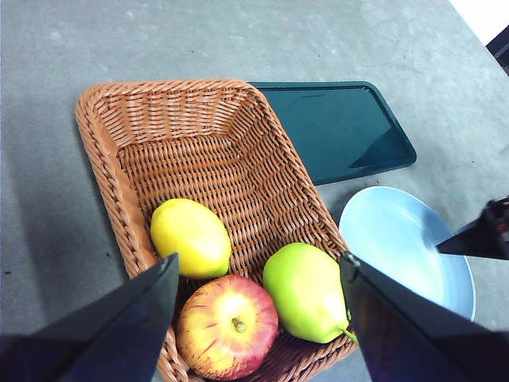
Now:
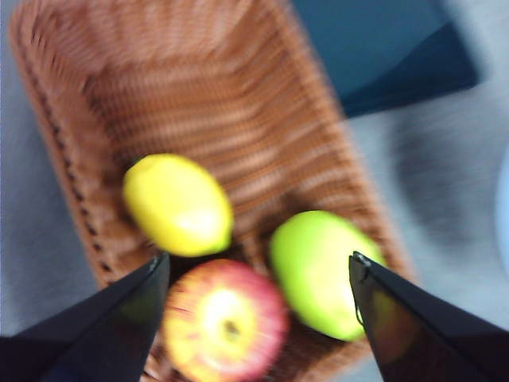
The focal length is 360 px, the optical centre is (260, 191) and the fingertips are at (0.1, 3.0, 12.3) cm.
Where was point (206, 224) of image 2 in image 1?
[214, 248]
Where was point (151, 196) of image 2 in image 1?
[174, 226]
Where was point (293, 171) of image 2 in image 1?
[278, 218]
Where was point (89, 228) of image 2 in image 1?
[130, 245]
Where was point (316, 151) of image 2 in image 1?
[297, 200]
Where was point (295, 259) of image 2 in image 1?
[285, 275]
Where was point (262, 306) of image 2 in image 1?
[264, 305]
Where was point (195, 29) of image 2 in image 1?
[202, 114]
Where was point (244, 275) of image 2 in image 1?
[249, 283]
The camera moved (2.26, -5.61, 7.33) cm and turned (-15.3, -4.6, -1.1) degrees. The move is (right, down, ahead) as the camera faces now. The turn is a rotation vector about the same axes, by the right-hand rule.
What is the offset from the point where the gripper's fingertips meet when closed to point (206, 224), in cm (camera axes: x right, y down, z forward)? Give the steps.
In image 1: (214, 248)
Lens distortion: small
Without the rotation = (214, 248) rotated by (15.3, 4.6, 1.1) degrees = (243, 151)
Parallax in y = 151 - 224 = -73 px
Pixels from centre = 151 - 191 = -40 px
Depth = (focal length · move down - pixels from centre · move ahead) / parallax = (360 · (-5.61) - (-40) · 7.33) / (-73) = (-2019.6 - (-293.2)) / (-73) = -1726.4 / (-73) = 23.6 cm
Right of the camera = (x - centre x) · depth / focal length = (206 - 260) · 23.6 / 360 = -3.5 cm
Down from the camera = (y - centre y) · depth / focal length = (224 - 191) · 23.6 / 360 = 2.2 cm
Offset = (right, down, depth) - fingertips = (-3.5, 2.2, 23.6) - (0.1, 3.0, 12.3) = (-3.6, -0.8, 11.3) cm
Is that point where the fingertips would close? no
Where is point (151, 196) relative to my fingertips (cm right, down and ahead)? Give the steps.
In image 1: (174, 226)
Lens distortion: small
Without the rotation = (174, 226) rotated by (15.3, 4.6, 1.1) degrees = (204, 128)
Parallax in y = 128 - 196 = -68 px
Pixels from centre = 128 - 191 = -63 px
Depth = (focal length · move down - pixels from centre · move ahead) / parallax = (360 · (-5.61) - (-63) · 7.33) / (-68) = (-2019.6 - (-461.79)) / (-68) = -1557.81 / (-68) = 22.9 cm
Right of the camera = (x - centre x) · depth / focal length = (151 - 260) · 22.9 / 360 = -6.9 cm
Down from the camera = (y - centre y) · depth / focal length = (196 - 191) · 22.9 / 360 = 0.3 cm
Offset = (right, down, depth) - fingertips = (-6.9, 0.3, 22.9) - (0.1, 3.0, 12.3) = (-7.0, -2.7, 10.6) cm
Is that point where the fingertips would close? no
